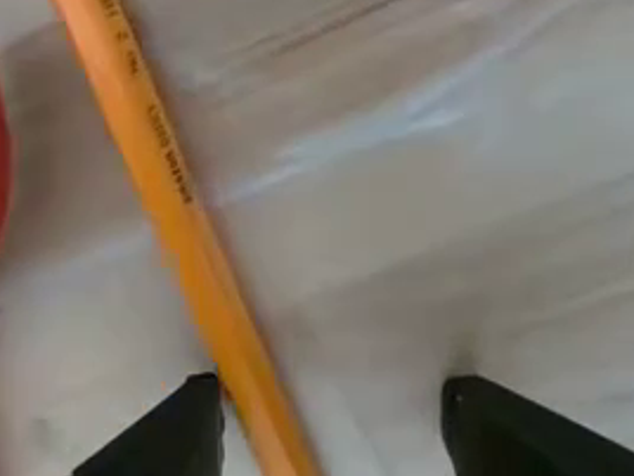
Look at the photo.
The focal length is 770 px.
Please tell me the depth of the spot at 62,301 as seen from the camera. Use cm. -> Approximately 9.9 centimeters.
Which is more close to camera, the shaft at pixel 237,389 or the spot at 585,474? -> The spot at 585,474.
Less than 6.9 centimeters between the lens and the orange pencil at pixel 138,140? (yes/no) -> No.
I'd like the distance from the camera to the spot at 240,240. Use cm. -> Approximately 9.4 centimeters.
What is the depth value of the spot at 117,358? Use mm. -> Approximately 102 millimeters.
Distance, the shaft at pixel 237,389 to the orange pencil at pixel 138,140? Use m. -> Approximately 0.034 meters.
